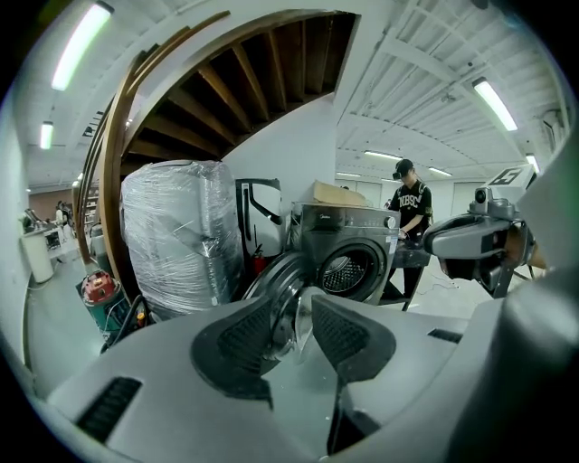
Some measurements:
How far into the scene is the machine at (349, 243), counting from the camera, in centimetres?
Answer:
Approx. 63.9 cm
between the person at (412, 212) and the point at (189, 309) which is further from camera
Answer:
The person at (412, 212)
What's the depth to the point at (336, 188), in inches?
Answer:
Approx. 50.5 in
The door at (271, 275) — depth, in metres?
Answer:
Approx. 0.338 m
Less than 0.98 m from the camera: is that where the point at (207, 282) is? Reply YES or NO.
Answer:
YES
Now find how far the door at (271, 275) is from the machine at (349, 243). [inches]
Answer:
Approx. 17.9 in
